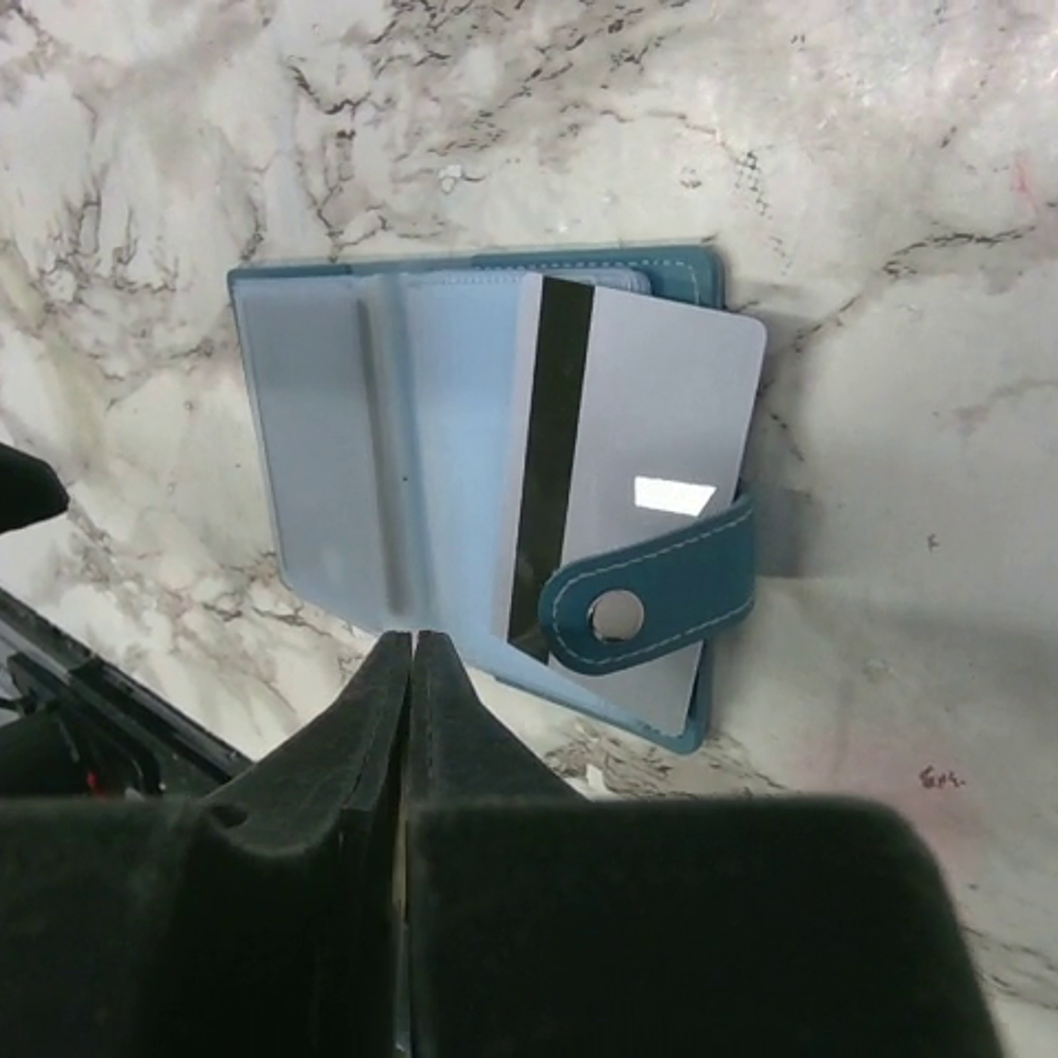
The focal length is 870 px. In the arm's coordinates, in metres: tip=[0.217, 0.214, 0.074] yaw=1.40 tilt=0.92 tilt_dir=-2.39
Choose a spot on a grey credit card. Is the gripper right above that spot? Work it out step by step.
Grey credit card: pixel (633, 384)
Where the gripper would land: (597, 565)
Gap right in the image: about 0.007 m
Gap up in the image: about 0.039 m
Image right, in the arm's axes = (cos(yaw), sin(yaw)) = (cos(1.40), sin(1.40)) = (0.170, 0.985)
Image up, in the arm's axes = (-sin(yaw), cos(yaw)) = (-0.985, 0.170)
Move = gap right * image right + gap up * image up = 0.007 * (0.170, 0.985) + 0.039 * (-0.985, 0.170) = (-0.037, 0.014) m
Target = tip + move = (0.217, 0.214) + (-0.037, 0.014) = (0.180, 0.228) m
Length of the move = sqrt((-0.037)^2 + 0.014^2) = 0.040 m
Lined up (within 0.02 m)? 0.040 >= 0.02, so no
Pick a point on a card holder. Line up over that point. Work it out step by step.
Card holder: pixel (380, 364)
Where the gripper would land: (597, 565)
Gap right in the image: about -0.067 m
Gap up in the image: about 0.034 m
Image right, in the arm's axes = (cos(yaw), sin(yaw)) = (cos(1.40), sin(1.40)) = (0.170, 0.985)
Image up, in the arm's axes = (-sin(yaw), cos(yaw)) = (-0.985, 0.170)
Move = gap right * image right + gap up * image up = -0.067 * (0.170, 0.985) + 0.034 * (-0.985, 0.170) = (-0.045, -0.060) m
Target = tip + move = (0.217, 0.214) + (-0.045, -0.060) = (0.172, 0.154) m
Length of the move = sqrt((-0.045)^2 + (-0.060)^2) = 0.075 m
Lined up to begin with (within 0.02 m)? 0.075 >= 0.02, so no
